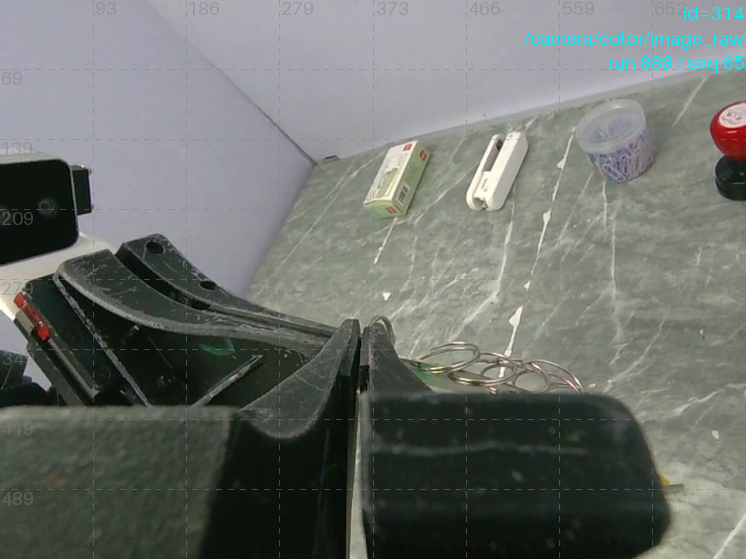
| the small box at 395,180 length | 4.7 inches. |
